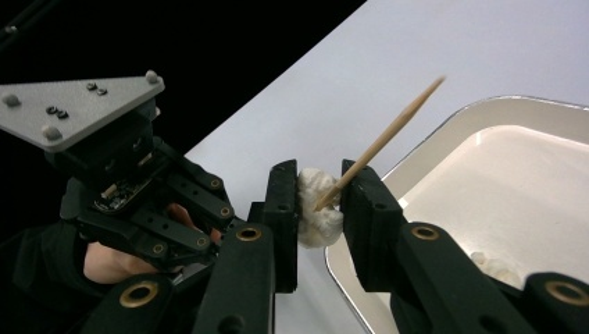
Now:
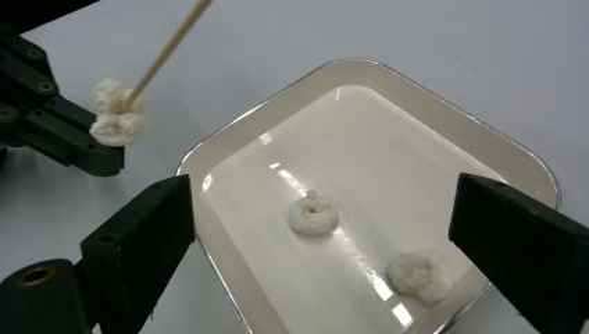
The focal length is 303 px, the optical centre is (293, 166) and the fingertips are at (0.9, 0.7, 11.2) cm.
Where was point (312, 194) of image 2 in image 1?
[478, 257]
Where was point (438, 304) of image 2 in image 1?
out of view
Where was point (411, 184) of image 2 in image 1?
out of view
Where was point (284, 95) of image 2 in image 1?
[417, 153]
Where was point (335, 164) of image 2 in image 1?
[498, 218]
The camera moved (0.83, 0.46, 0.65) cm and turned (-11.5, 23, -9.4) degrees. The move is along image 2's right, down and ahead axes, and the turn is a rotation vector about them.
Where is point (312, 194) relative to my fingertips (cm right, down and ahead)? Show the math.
Same point in image 1: (478, 257)
Lens distortion: small, but the point shifts too little to triangulate reliably
Depth by eye ≈ 15.5 cm
Right of the camera = (x - centre x) * depth / focal length = (312 - 293) * 15.5 / 303 = 1.0 cm
Down from the camera = (y - centre y) * depth / focal length = (194 - 166) * 15.5 / 303 = 1.4 cm
Offset = (right, down, depth) - fingertips = (1.0, 1.4, 15.5) - (0.9, 0.7, 11.2) = (0.1, 0.7, 4.3) cm
Is that point where the fingertips would close? no
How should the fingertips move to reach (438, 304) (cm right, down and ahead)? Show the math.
Same point in image 1: out of view, so can't triangulate
Depth by eye ≈ 12.4 cm
Right of the camera = (x - centre x) * depth / focal length = (438 - 293) * 12.4 / 303 = 5.9 cm
Down from the camera = (y - centre y) * depth / focal length = (304 - 166) * 12.4 / 303 = 5.6 cm
Offset = (right, down, depth) - fingertips = (5.9, 5.6, 12.4) - (0.9, 0.7, 11.2) = (5.0, 4.9, 1.2) cm
Is that point where the fingertips would close? no
